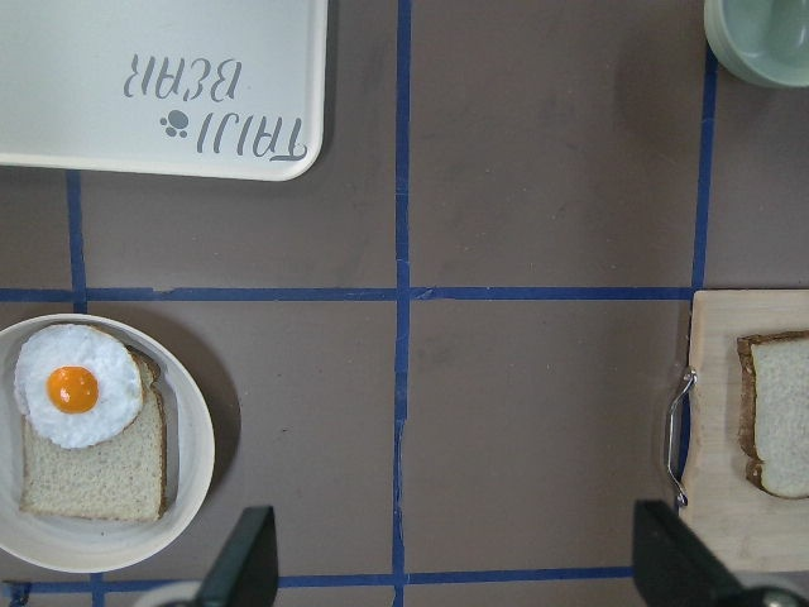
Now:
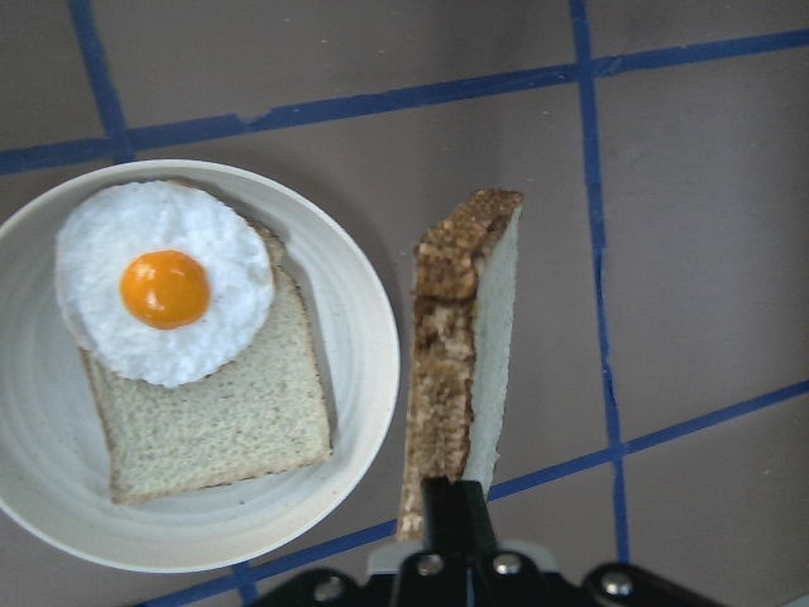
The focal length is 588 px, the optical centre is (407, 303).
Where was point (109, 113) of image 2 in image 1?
[76, 275]
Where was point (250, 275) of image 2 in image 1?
[128, 390]
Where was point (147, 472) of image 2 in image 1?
[43, 496]
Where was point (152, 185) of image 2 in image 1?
[81, 327]
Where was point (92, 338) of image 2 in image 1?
[28, 407]
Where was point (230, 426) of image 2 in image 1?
[100, 481]
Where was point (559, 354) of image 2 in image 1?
[358, 491]
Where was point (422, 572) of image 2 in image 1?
on the gripper
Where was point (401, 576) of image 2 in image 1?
on the gripper
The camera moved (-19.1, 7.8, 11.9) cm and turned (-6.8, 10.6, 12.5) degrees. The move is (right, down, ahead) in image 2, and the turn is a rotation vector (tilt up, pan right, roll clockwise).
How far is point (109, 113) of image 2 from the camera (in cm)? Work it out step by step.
In image 1: (76, 275)
Lens distortion: small
With the camera's turn undone = (76, 275) rotated by (6.8, -10.6, -12.5) degrees = (-94, 292)
Parallax in x = -94 - 109 = -203 px
Pixels from centre = -94 - 407 = -501 px
Depth = (focal length * move right - pixels from centre * move ahead) / parallax = (588 * (-19.1) - (-501) * 11.9) / (-203) = (-11230.8 - (-5961.9)) / (-203) = -5268.9 / (-203) = 26.0 cm
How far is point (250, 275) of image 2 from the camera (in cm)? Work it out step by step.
In image 1: (128, 390)
Lens distortion: small
With the camera's turn undone = (128, 390) rotated by (6.8, -10.6, -12.5) degrees = (9, 402)
Parallax in x = 9 - 250 = -241 px
Pixels from centre = 9 - 407 = -398 px
Depth = (focal length * move right - pixels from centre * move ahead) / parallax = (588 * (-19.1) - (-398) * 11.9) / (-241) = (-11230.8 - (-4736.2)) / (-241) = -6494.6 / (-241) = 26.9 cm
